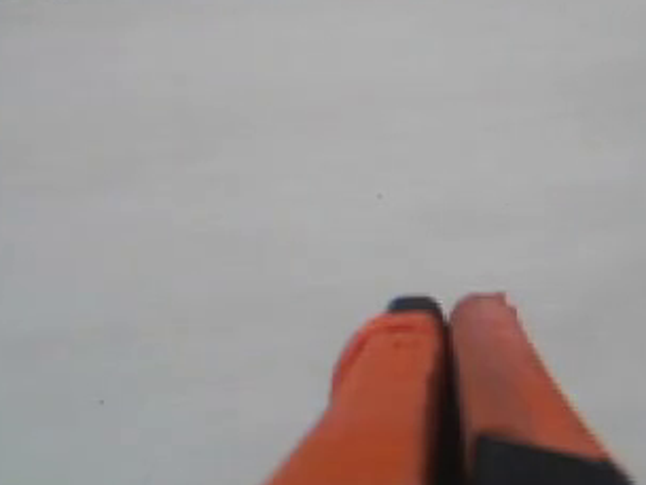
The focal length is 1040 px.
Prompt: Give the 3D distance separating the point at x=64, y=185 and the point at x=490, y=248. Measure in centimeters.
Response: 19.6 centimeters

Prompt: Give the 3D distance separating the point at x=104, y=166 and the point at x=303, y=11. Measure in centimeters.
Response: 19.0 centimeters

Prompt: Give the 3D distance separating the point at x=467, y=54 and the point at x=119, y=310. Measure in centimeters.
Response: 25.8 centimeters

